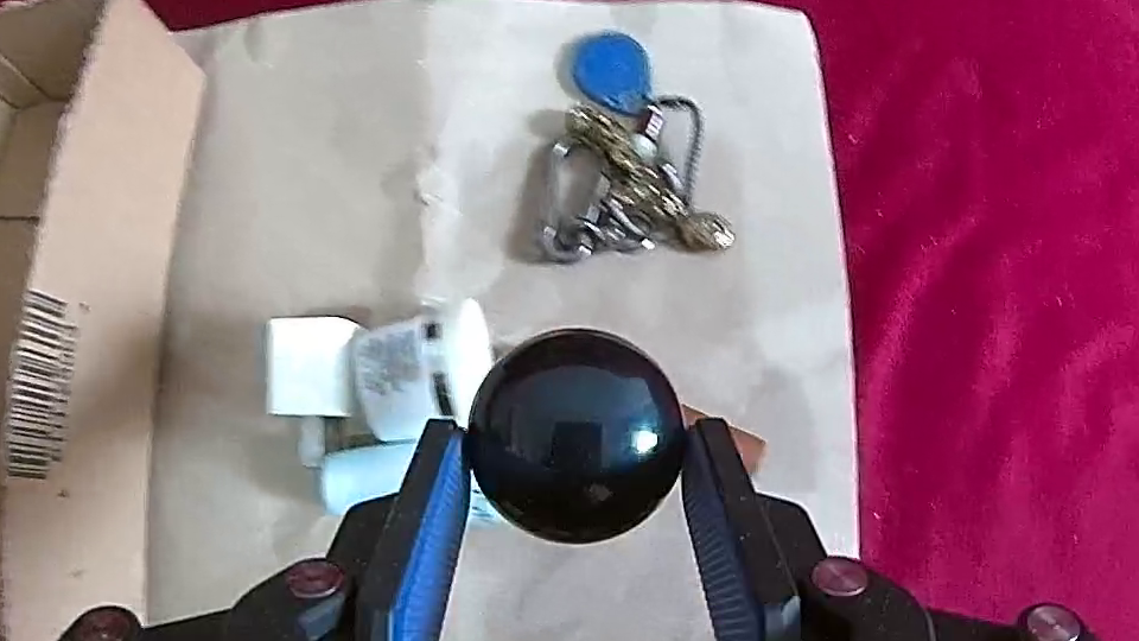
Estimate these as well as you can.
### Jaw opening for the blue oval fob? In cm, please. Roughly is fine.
3 cm.

